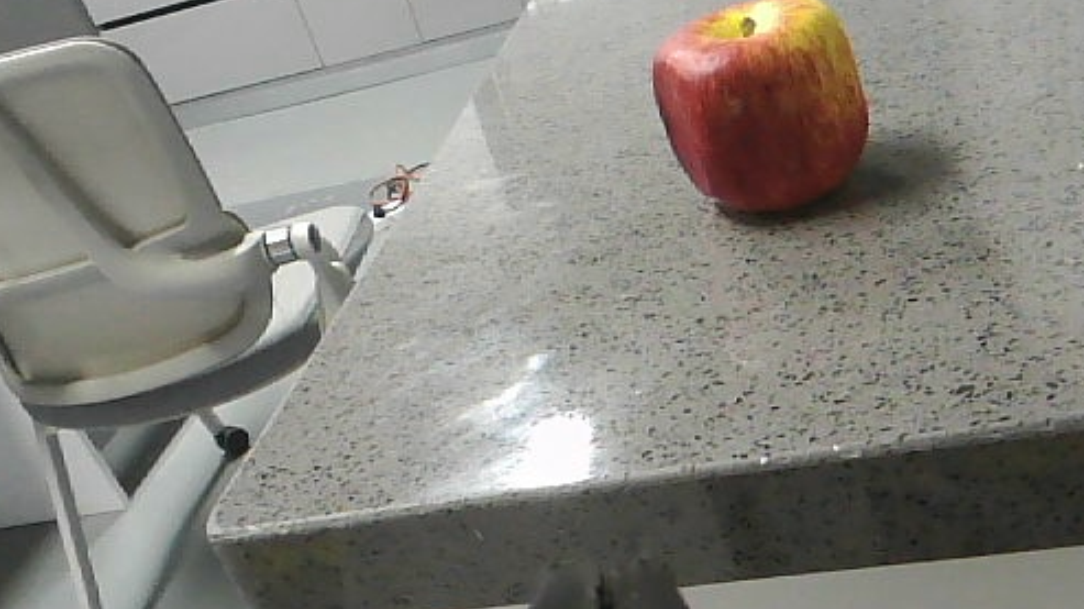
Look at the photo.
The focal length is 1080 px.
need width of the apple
2.6 inches
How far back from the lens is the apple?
13.7 inches
